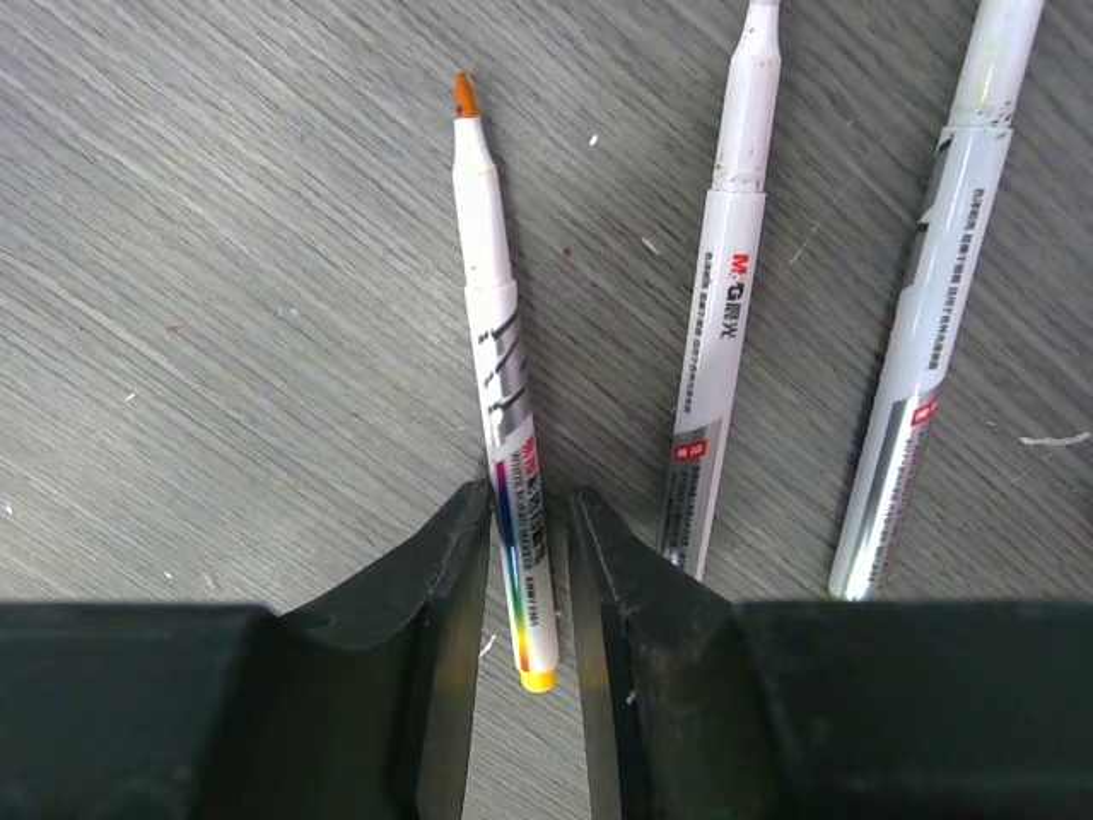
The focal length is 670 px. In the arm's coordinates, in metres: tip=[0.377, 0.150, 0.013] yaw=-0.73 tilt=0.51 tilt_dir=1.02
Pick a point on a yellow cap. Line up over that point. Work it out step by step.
Yellow cap: at (537, 682)
Where the gripper would land: (527, 498)
Offset right in the picture ≈ 0.002 m
Offset up in the picture ≈ -0.050 m
Picture right, in the arm's axes = (cos(yaw), sin(yaw)) = (cos(-0.73), sin(-0.73)) = (0.745, -0.667)
Picture up, in the arm's axes = (-sin(yaw), cos(yaw)) = (0.667, 0.745)
Move = offset right × picture right + offset up × picture up = 0.002 × (0.745, -0.667) + (-0.050) × (0.667, 0.745) = (-0.032, -0.039) m
Target = tip + move = (0.377, 0.150) + (-0.032, -0.039) = (0.345, 0.111) m
Length of the move = √((-0.032)² + (-0.039)²) = 0.050 m
Lined up before the move (within 0.02 m)? 0.050 ≥ 0.02, so no
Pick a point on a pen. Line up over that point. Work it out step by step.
Pen: at (974, 146)
Where the gripper would land: (527, 498)
Offset right in the picture ≈ 0.075 m
Offset up in the picture ≈ 0.072 m
Picture right, in the arm's axes = (cos(yaw), sin(yaw)) = (cos(-0.73), sin(-0.73)) = (0.745, -0.667)
Picture up, in the arm's axes = (-sin(yaw), cos(yaw)) = (0.667, 0.745)
Move = offset right × picture right + offset up × picture up = 0.075 × (0.745, -0.667) + 0.072 × (0.667, 0.745) = (0.104, 0.004) m
Target = tip + move = (0.377, 0.150) + (0.104, 0.004) = (0.481, 0.154) m
Length of the move = √(0.104² + 0.004²) = 0.104 m
Lined up before the move (within 0.02 m)? 0.104 ≥ 0.02, so no
